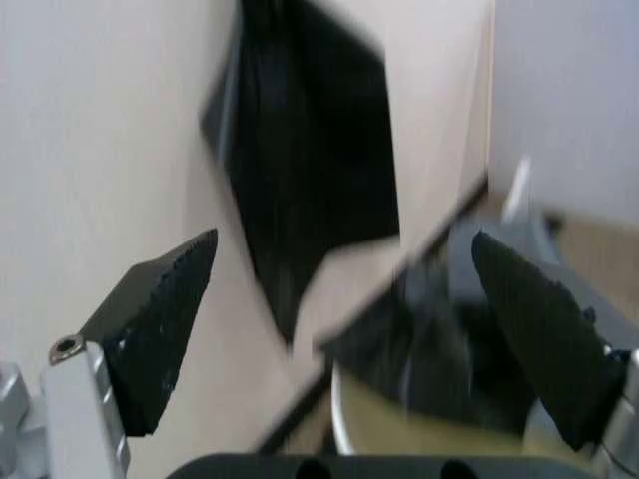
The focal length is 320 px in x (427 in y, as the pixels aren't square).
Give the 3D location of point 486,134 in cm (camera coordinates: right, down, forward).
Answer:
(45.4, -21.9, 87.7)

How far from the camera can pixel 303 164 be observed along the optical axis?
45.7 cm

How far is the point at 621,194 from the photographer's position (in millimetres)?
722

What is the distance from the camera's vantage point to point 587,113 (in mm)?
706

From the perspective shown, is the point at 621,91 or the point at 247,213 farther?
the point at 621,91

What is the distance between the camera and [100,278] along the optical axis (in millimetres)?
358

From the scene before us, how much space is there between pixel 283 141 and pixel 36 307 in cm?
29.8

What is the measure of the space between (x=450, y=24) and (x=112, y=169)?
0.639 meters

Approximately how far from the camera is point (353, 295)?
67.5 cm

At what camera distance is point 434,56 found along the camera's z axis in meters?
0.650

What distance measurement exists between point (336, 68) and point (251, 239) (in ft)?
0.684

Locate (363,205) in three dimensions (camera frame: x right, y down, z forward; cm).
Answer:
(7.4, -4.5, 53.7)

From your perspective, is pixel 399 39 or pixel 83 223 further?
pixel 399 39

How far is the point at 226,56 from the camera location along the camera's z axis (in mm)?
390

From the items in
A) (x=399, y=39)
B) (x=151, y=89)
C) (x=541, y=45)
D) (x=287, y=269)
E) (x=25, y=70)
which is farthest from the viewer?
(x=541, y=45)

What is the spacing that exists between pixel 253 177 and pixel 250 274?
5.64 inches

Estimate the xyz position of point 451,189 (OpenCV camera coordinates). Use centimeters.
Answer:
(33.9, -10.1, 82.9)

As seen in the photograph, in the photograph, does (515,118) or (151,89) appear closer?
(151,89)

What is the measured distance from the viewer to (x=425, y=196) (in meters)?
0.756

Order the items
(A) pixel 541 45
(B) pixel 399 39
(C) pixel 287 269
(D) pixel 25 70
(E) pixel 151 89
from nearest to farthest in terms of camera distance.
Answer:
1. (D) pixel 25 70
2. (E) pixel 151 89
3. (C) pixel 287 269
4. (B) pixel 399 39
5. (A) pixel 541 45

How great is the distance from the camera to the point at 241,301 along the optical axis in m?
0.493

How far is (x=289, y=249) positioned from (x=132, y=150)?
0.216 metres

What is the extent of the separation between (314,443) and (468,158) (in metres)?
0.647
